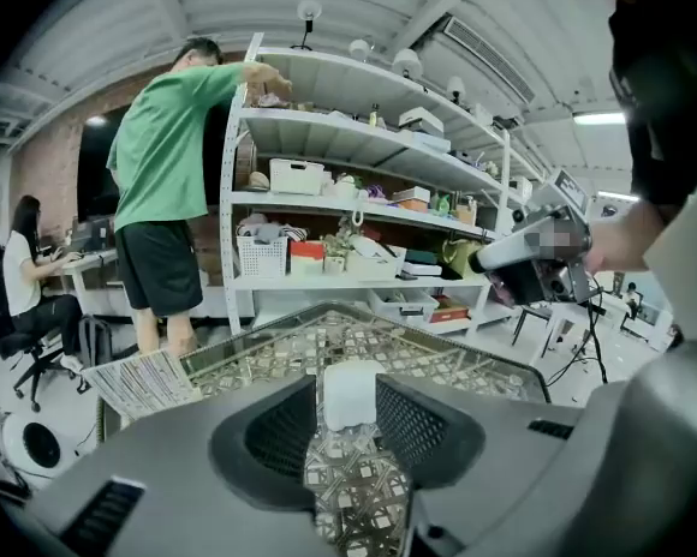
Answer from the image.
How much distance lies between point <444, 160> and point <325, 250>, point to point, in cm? 96.6 cm.
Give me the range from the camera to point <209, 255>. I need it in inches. 51.8 in.
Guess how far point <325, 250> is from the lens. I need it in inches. 44.3 in.
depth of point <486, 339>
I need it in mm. 1540 mm.
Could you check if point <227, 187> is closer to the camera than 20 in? Nope.
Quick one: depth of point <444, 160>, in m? 0.970 m.
